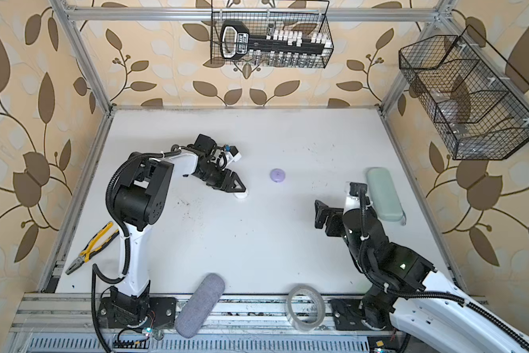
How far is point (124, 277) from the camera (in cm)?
61.9
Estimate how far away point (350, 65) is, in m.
1.103
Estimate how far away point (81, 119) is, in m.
1.065
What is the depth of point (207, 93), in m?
1.211
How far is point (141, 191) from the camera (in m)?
0.576
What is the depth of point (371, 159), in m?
1.065
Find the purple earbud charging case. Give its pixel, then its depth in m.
(277, 175), 1.000 m
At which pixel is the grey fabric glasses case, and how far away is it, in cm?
(207, 293), 75.2 cm
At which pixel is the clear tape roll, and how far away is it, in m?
(298, 324), 0.709 m
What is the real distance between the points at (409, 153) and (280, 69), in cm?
59.2
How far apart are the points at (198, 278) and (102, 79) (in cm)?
82.9
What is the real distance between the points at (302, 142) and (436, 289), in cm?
65.4
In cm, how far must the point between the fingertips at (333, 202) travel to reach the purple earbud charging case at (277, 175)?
24.4
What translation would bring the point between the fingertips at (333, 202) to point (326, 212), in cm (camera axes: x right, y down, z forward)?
-4.8, 0.6, -8.5
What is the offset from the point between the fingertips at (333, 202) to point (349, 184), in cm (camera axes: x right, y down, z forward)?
0.1, -6.4, -9.9
